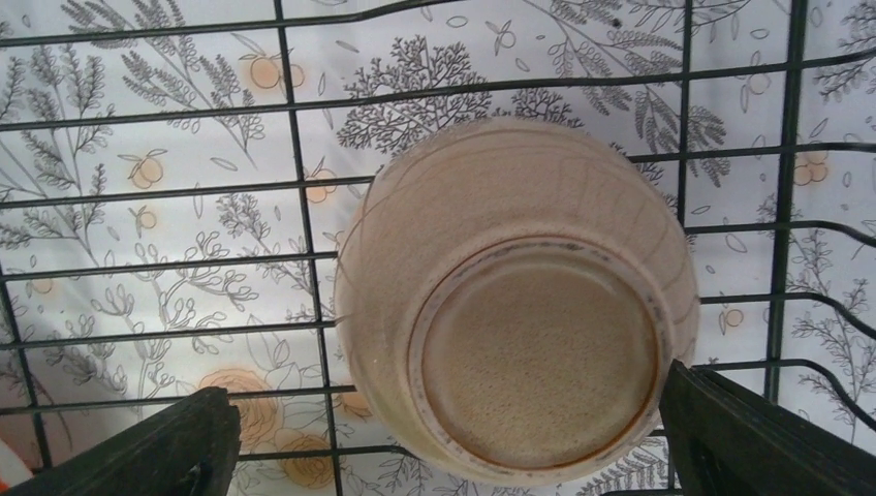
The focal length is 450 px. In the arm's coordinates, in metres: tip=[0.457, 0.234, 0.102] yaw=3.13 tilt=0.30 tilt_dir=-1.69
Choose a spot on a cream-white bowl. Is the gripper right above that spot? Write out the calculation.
Cream-white bowl: at (519, 302)
Spot straight below the gripper: (448, 398)
Offset right in the picture ≈ 0.016 m
Offset up in the picture ≈ 0.022 m
Picture right, in the arm's axes = (cos(yaw), sin(yaw)) = (cos(3.13), sin(3.13)) = (-1.000, 0.012)
Picture up, in the arm's axes = (-sin(yaw), cos(yaw)) = (-0.012, -1.000)
Move = offset right × picture right + offset up × picture up = 0.016 × (-1.000, 0.012) + 0.022 × (-0.012, -1.000) = (-0.016, -0.022) m
New position = tip + move = (0.457, 0.234) + (-0.016, -0.022) = (0.441, 0.212) m
Distance to move = √((-0.016)² + (-0.022)²) = 0.027 m
Lined up (within 0.02 m)? 0.027 ≥ 0.02, so no
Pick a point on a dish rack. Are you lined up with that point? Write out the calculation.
Dish rack: at (794, 64)
Spot straight below the gripper: (448, 398)
Offset right in the picture ≈ 0.135 m
Offset up in the picture ≈ 0.092 m
Picture right, in the arm's axes = (cos(yaw), sin(yaw)) = (cos(3.13), sin(3.13)) = (-1.000, 0.012)
Picture up, in the arm's axes = (-sin(yaw), cos(yaw)) = (-0.012, -1.000)
Move = offset right × picture right + offset up × picture up = 0.135 × (-1.000, 0.012) + 0.092 × (-0.012, -1.000) = (-0.136, -0.090) m
New position = tip + move = (0.457, 0.234) + (-0.136, -0.090) = (0.321, 0.144) m
Distance to move = √((-0.136)² + (-0.090)²) = 0.163 m
Lined up (within 0.02 m)? 0.163 ≥ 0.02, so no
